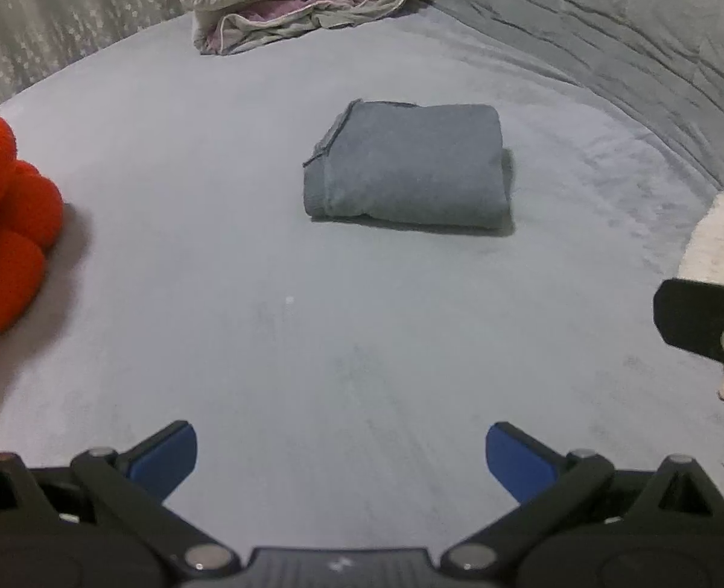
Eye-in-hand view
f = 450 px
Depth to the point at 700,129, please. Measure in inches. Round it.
That's 18 in.
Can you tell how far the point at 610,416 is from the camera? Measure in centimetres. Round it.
The point at 610,416 sits about 30 cm away.
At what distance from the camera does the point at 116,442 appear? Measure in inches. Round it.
About 13 in from the camera.
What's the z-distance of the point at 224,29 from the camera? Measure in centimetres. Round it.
It's 76 cm away.
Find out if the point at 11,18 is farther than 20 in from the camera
yes
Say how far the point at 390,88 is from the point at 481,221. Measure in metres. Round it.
Around 0.32 m, point to point.
